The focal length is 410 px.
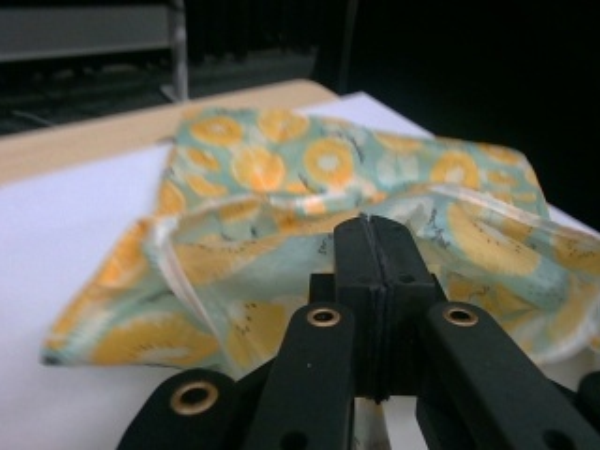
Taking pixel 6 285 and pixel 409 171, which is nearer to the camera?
pixel 6 285

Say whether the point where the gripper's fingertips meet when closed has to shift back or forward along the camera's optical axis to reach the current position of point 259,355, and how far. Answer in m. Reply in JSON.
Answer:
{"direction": "forward", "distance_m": 0.033}

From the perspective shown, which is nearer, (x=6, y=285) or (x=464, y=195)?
(x=464, y=195)

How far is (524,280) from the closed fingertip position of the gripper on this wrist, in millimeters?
83

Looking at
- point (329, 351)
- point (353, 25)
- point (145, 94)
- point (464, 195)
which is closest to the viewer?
point (329, 351)

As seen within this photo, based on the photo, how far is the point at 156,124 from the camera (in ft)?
1.403

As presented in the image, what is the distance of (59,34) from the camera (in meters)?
1.415

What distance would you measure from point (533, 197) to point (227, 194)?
273 mm

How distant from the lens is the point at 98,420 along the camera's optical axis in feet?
0.652

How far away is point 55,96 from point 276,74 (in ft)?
3.346

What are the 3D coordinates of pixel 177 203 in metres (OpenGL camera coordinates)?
(-0.088, 0.016, -0.301)

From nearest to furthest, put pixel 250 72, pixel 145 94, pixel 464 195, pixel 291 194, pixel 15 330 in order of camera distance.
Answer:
pixel 464 195 → pixel 15 330 → pixel 291 194 → pixel 145 94 → pixel 250 72

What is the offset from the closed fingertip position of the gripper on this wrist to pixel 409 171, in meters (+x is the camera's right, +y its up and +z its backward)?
(0.083, 0.057, -0.255)

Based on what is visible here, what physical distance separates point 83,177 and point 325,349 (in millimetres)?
318

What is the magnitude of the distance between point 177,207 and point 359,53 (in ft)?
3.769

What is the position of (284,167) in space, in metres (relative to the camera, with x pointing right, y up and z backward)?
(-0.014, 0.050, -0.361)

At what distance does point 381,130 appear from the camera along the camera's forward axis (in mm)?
409

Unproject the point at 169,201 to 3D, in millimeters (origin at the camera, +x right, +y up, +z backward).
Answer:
(-93, 17, -300)

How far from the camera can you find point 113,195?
1.031ft

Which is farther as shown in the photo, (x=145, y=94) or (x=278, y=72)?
(x=278, y=72)

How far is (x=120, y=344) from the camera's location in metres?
0.179

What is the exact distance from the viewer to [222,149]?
0.358m

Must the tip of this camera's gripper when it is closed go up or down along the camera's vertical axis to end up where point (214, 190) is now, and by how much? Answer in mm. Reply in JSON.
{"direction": "up", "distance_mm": 35}

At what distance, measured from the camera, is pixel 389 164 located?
37.4 centimetres

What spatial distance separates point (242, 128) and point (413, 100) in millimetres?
775

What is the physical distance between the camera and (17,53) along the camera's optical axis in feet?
4.523

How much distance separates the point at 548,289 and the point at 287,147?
0.265 m
